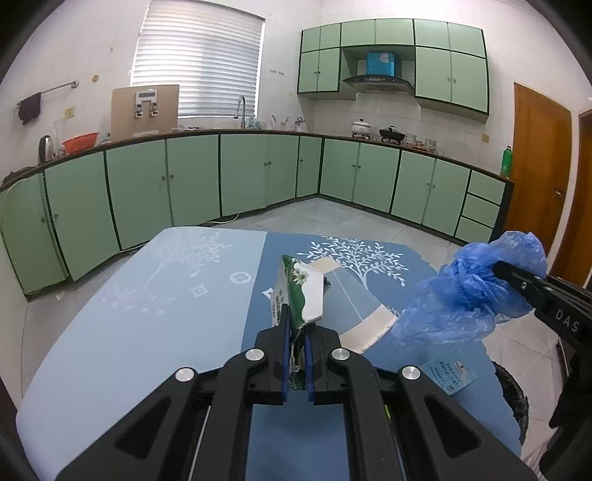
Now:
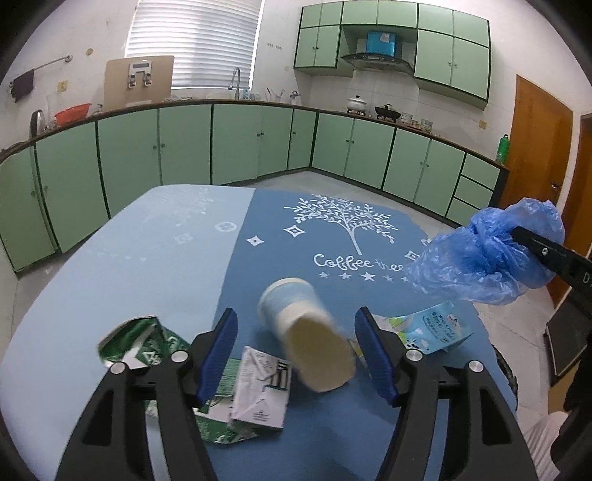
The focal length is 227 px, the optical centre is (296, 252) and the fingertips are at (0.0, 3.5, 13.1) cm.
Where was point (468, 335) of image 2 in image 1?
[473, 380]
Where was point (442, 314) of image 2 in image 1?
[449, 362]
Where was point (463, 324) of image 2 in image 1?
[469, 370]
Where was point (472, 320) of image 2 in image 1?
[477, 361]
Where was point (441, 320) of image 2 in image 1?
[449, 368]
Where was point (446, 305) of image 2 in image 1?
[453, 352]
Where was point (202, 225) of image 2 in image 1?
[216, 276]
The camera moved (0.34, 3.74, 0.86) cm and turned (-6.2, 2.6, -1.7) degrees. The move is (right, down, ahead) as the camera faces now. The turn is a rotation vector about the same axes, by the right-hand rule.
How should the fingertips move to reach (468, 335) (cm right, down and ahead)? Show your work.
In image 1: (473, 380)
Lens distortion: too large to triangulate
Depth ~ 15.8 cm
Right of the camera ~ 16.2 cm
Down from the camera ~ 7.8 cm
Offset = (right, down, depth) - fingertips = (16.2, 7.8, 15.8) - (0.0, 3.5, 13.1) = (16.2, 4.3, 2.7) cm
Between the fingers? no
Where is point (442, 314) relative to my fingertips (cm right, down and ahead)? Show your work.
In image 1: (449, 362)
Lens distortion: too large to triangulate
Depth ~ 18.3 cm
Right of the camera ~ 14.3 cm
Down from the camera ~ 6.1 cm
Offset = (right, down, depth) - fingertips = (14.3, 6.1, 18.3) - (0.0, 3.5, 13.1) = (14.3, 2.6, 5.2) cm
Between the fingers? no
